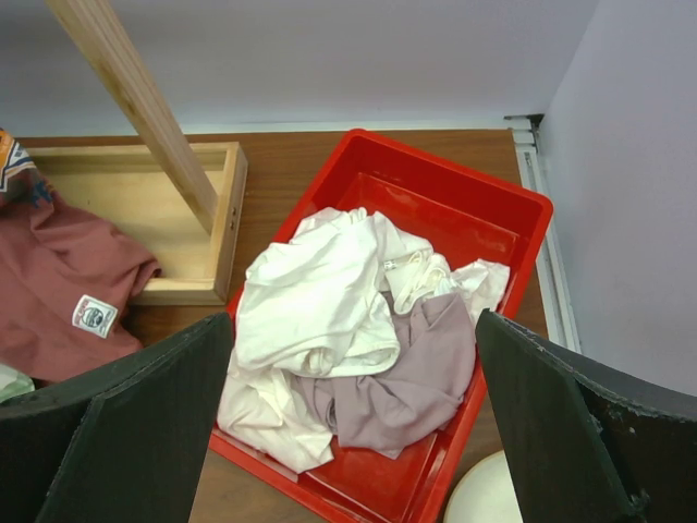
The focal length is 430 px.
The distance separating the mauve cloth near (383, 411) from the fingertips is 31.8 cm.
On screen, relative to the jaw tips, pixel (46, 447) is lower.
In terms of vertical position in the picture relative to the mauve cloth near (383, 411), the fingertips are further up.
